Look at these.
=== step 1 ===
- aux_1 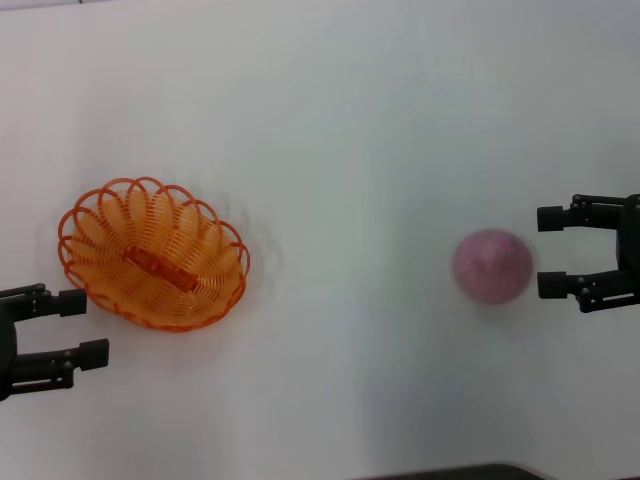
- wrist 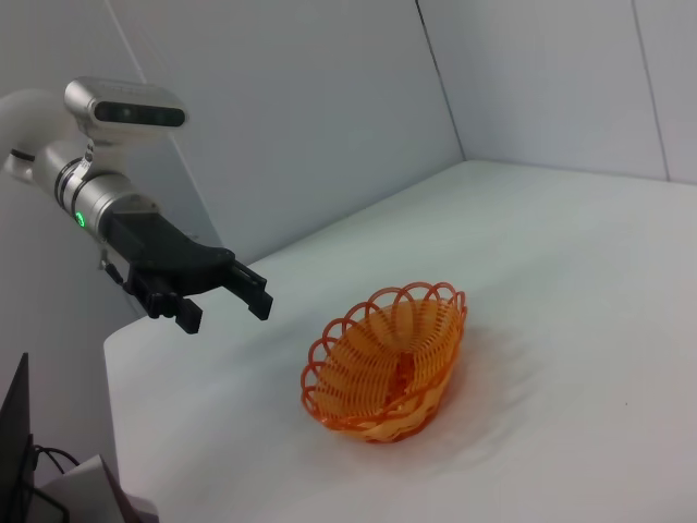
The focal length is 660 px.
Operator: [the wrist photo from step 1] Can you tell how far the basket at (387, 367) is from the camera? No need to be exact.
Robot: Roughly 60 cm from the viewpoint.
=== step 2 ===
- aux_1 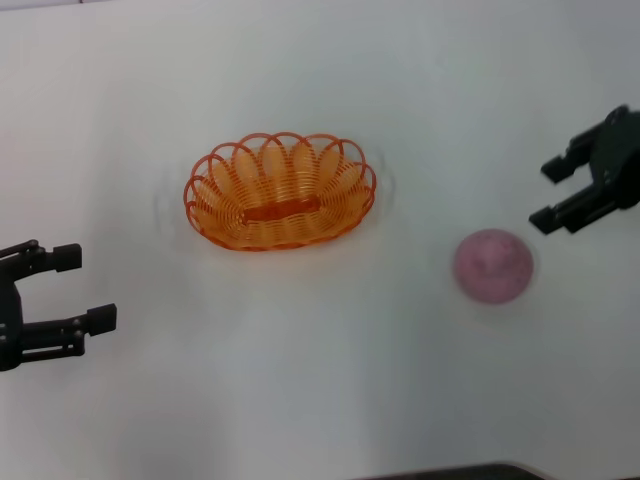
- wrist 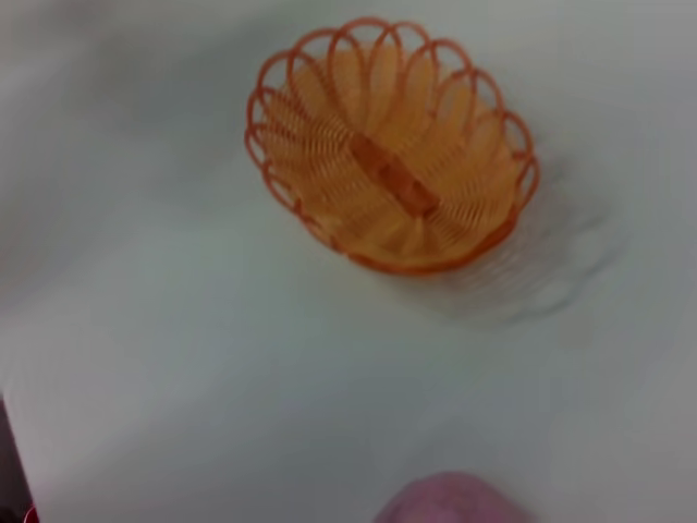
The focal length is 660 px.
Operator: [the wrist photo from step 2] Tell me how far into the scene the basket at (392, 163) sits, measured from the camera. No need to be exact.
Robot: Its depth is about 45 cm.
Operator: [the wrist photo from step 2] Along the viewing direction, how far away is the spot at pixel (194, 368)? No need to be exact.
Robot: About 40 cm from the camera.
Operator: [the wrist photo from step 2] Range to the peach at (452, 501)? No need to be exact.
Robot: Approximately 34 cm.
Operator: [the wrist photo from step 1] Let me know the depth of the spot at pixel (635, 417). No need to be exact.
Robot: Looks like 44 cm.
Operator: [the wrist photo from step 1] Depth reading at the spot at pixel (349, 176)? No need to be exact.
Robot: 106 cm, roughly.
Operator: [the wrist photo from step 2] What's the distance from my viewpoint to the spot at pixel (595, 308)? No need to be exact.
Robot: Estimated at 38 cm.
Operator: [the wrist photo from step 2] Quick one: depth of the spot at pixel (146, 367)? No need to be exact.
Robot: About 41 cm from the camera.
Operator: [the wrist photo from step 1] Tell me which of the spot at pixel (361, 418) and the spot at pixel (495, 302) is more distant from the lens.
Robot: The spot at pixel (495, 302) sits farther back.
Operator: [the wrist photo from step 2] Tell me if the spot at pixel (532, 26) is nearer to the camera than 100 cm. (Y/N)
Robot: Y
